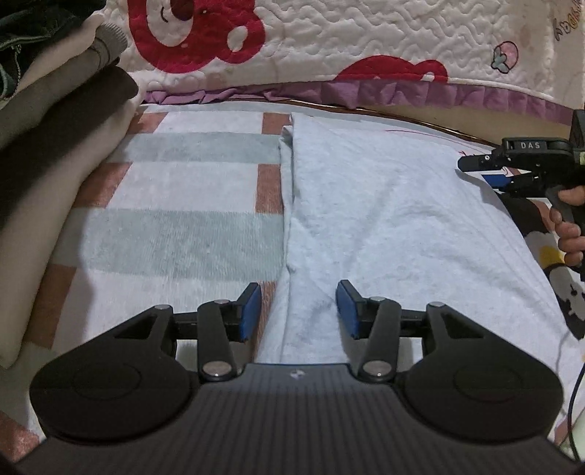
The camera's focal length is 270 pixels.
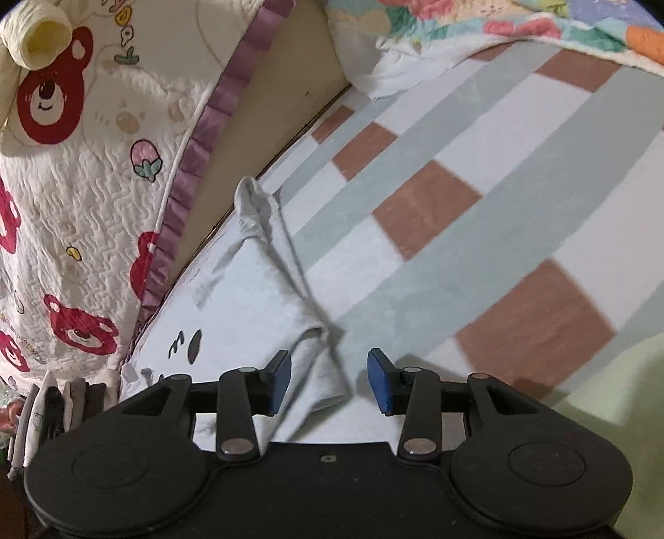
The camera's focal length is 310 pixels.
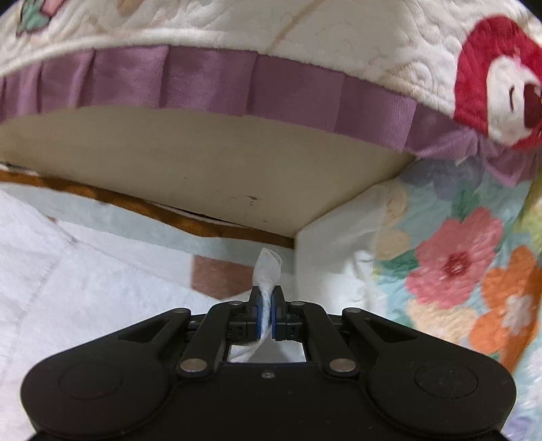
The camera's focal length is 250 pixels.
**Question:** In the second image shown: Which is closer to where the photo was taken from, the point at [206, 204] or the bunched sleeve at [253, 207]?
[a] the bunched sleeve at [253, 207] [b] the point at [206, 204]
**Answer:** [a]

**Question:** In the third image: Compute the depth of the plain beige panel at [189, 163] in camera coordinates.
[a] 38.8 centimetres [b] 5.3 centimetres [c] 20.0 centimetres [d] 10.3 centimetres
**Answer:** [c]

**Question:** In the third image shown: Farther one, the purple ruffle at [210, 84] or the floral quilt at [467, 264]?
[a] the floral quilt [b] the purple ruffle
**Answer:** [a]

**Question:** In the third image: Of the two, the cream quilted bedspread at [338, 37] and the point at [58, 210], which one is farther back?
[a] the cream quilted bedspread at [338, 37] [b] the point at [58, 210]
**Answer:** [b]

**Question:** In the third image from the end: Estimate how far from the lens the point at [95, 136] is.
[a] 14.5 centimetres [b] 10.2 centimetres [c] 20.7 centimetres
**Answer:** [c]

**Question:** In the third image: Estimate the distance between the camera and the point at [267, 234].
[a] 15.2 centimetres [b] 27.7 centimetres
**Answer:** [b]

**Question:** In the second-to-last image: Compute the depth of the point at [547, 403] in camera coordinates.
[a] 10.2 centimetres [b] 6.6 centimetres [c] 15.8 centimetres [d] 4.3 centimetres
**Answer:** [a]

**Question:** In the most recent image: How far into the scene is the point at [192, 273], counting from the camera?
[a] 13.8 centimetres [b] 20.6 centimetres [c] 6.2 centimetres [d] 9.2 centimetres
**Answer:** [b]

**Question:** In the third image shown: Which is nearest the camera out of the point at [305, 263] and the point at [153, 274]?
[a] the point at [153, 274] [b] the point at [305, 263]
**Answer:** [a]

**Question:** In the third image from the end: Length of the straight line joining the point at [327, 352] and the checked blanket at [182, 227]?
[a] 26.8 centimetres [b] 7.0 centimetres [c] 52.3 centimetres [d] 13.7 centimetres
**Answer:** [d]

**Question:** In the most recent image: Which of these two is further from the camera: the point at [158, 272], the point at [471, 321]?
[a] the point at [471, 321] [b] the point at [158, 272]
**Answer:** [a]

